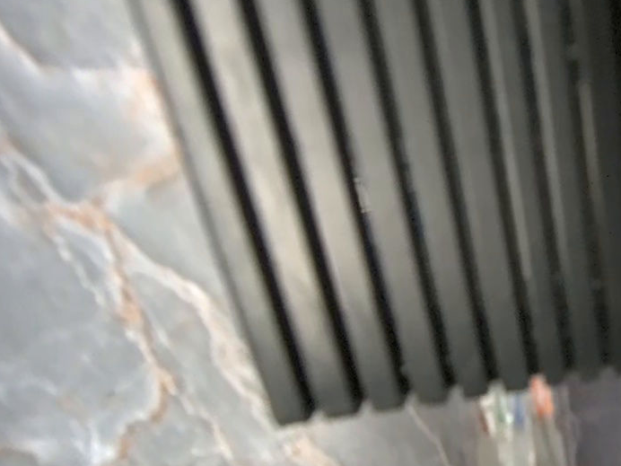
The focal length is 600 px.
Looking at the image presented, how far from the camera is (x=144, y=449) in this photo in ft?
0.324

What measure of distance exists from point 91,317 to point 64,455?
0.075ft

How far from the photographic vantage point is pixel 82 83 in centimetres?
8.3

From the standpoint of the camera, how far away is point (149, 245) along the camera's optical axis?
0.087 m

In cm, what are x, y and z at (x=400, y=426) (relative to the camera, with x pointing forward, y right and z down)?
(8.4, 1.2, 2.5)

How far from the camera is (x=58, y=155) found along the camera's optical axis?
0.087m

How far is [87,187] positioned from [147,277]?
0.039ft

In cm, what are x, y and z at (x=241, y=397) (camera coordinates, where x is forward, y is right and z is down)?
(9.1, -0.8, 2.1)

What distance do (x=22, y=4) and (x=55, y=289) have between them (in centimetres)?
3.2

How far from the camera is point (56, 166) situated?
3.47 inches

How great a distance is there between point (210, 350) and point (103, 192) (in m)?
0.022

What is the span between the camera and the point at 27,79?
3.37 inches

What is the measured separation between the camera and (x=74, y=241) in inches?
3.57

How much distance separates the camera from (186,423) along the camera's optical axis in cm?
9.5

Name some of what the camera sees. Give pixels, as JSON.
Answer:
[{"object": "switch", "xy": [506, 91]}]
